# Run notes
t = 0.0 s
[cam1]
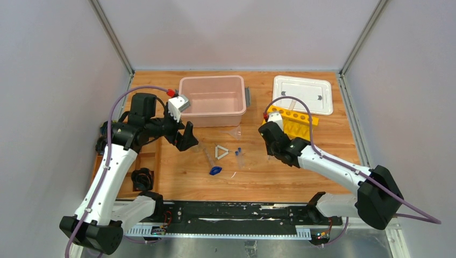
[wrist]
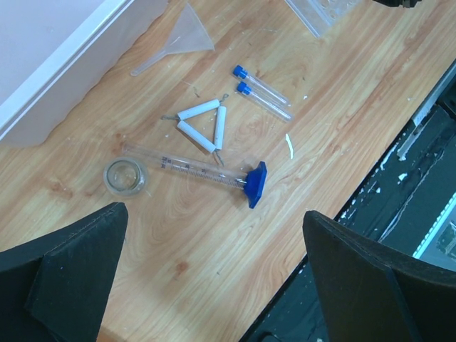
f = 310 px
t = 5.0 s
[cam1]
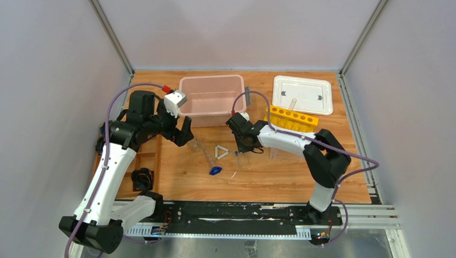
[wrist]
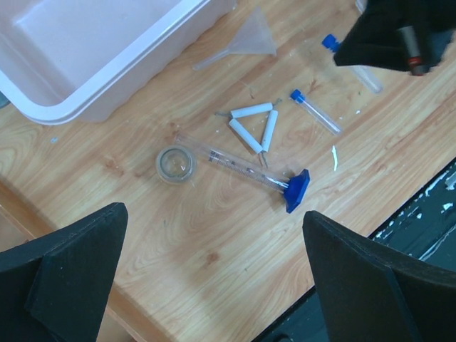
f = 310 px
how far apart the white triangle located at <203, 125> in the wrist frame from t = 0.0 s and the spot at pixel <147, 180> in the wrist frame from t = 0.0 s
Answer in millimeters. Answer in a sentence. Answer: The distance from the white triangle located at <203, 125> in the wrist frame from t = 0.0 s to the spot at pixel <147, 180> in the wrist frame from t = 0.0 s is 99 mm.
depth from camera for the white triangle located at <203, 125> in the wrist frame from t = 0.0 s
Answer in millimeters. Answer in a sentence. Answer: The white triangle located at <203, 125> in the wrist frame from t = 0.0 s is at a depth of 389 mm.
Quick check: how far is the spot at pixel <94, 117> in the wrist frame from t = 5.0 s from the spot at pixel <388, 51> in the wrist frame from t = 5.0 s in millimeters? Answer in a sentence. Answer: The spot at pixel <94, 117> in the wrist frame from t = 5.0 s and the spot at pixel <388, 51> in the wrist frame from t = 5.0 s sit about 296 mm from each other.
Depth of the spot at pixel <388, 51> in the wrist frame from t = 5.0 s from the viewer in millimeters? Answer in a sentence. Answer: As far as I can tell, the spot at pixel <388, 51> in the wrist frame from t = 5.0 s is 276 mm from the camera.
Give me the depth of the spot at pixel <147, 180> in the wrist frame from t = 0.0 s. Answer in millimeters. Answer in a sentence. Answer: The spot at pixel <147, 180> in the wrist frame from t = 0.0 s sits 367 mm from the camera.
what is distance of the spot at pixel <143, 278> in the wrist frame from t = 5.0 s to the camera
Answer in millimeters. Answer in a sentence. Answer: The camera is separated from the spot at pixel <143, 278> in the wrist frame from t = 5.0 s by 378 mm.
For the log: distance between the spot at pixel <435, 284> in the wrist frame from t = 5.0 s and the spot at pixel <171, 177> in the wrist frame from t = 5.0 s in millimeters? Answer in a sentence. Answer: Measured point to point, the spot at pixel <435, 284> in the wrist frame from t = 5.0 s and the spot at pixel <171, 177> in the wrist frame from t = 5.0 s are 274 mm apart.
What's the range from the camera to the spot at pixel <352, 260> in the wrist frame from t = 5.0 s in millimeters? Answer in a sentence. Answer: The camera is separated from the spot at pixel <352, 260> in the wrist frame from t = 5.0 s by 95 mm.
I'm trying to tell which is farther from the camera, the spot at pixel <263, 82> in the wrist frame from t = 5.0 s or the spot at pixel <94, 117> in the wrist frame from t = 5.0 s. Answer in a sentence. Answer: Of the spot at pixel <263, 82> in the wrist frame from t = 5.0 s and the spot at pixel <94, 117> in the wrist frame from t = 5.0 s, the camera is farther from the spot at pixel <263, 82> in the wrist frame from t = 5.0 s.
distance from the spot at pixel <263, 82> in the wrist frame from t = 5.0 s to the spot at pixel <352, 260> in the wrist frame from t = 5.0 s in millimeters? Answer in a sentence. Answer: The spot at pixel <263, 82> in the wrist frame from t = 5.0 s and the spot at pixel <352, 260> in the wrist frame from t = 5.0 s are 346 mm apart.
